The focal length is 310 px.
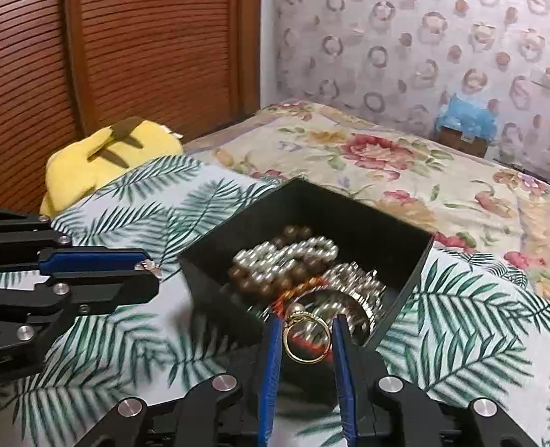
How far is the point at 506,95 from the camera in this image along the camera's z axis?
1.362 m

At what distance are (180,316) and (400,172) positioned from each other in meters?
0.934

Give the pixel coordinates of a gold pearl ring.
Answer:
(306, 337)

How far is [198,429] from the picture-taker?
0.193ft

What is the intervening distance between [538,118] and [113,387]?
7.047ft

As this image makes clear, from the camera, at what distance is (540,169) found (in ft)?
4.568

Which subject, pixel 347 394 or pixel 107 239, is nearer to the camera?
pixel 347 394

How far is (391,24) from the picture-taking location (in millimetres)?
1539

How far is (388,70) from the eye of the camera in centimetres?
171.8

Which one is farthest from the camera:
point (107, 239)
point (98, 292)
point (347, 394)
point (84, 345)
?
point (107, 239)

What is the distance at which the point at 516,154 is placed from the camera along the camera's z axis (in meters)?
1.470

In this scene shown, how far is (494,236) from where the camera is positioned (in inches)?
27.58

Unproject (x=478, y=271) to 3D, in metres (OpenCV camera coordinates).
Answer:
(0.185, 0.041, 0.236)

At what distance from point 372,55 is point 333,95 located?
1.357 feet

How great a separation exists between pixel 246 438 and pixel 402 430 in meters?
0.038

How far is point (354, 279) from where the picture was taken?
0.220 meters

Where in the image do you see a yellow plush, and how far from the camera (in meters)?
[107, 155], 0.637 meters

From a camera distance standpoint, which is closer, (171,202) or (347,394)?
(347,394)

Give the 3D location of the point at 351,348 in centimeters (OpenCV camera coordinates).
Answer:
(2.5, 4.1, 9.4)
